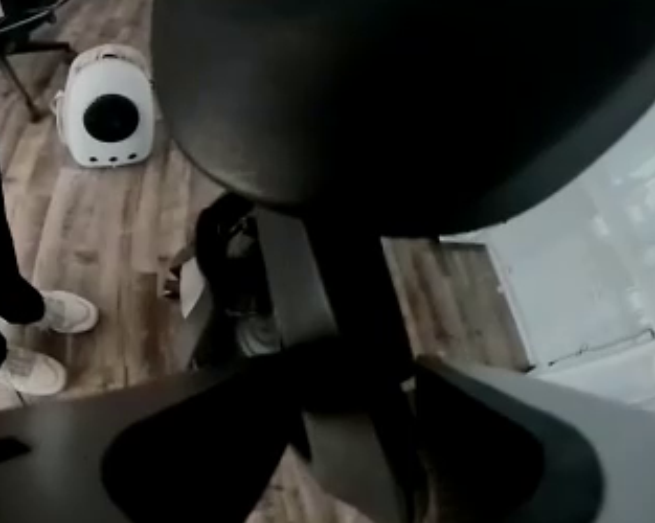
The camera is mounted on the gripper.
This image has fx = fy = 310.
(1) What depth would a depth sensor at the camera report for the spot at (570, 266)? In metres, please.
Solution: About 1.62 m.
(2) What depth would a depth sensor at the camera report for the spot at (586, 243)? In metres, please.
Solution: About 1.52 m.
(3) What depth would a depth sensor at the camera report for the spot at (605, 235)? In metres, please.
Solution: About 1.42 m.
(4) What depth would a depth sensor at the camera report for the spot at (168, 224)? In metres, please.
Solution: About 1.14 m.
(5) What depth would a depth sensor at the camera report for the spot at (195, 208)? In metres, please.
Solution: About 1.22 m.
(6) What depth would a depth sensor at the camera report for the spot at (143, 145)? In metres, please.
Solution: About 1.07 m.
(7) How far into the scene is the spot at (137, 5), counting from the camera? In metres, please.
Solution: About 1.48 m from the camera.
